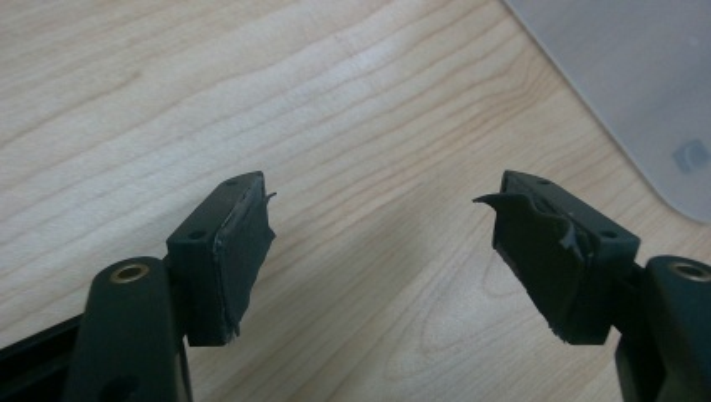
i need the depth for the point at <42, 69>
About 0.118 meters from the camera.
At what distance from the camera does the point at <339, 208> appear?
About 0.125 meters from the camera.
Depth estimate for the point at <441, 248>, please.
Looks like 0.128 meters.
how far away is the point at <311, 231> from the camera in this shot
It's about 0.121 meters away.
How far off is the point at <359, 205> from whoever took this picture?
The camera is 0.126 meters from the point at <359, 205>.
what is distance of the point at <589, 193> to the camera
Approximately 0.144 meters.
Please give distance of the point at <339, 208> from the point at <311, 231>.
~0.013 meters
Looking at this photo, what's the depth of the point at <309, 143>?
It's roughly 0.128 meters from the lens.
